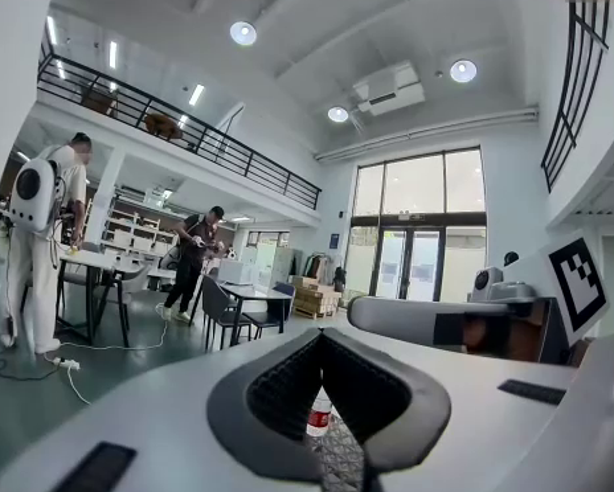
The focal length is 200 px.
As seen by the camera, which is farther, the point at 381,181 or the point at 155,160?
the point at 381,181

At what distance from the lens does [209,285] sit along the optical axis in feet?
5.698

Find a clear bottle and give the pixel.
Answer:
[319,415]

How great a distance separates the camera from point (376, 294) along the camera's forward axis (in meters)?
4.615

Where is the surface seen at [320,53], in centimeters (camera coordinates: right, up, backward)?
(26.1, 426.9, -333.8)

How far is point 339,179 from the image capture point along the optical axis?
576.1 centimetres

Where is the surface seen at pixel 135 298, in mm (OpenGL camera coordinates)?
(-2648, -841, -2563)

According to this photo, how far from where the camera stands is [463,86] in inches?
117.46

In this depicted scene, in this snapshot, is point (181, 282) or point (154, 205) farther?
point (154, 205)

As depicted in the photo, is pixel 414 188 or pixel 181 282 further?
pixel 414 188

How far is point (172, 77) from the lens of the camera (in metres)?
3.714

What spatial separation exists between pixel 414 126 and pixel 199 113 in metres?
6.320

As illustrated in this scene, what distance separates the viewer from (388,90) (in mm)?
3058

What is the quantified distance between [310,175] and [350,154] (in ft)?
4.548

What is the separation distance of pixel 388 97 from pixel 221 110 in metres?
4.803

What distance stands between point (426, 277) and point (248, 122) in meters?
5.565

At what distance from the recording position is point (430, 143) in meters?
3.939

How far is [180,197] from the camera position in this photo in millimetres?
5252
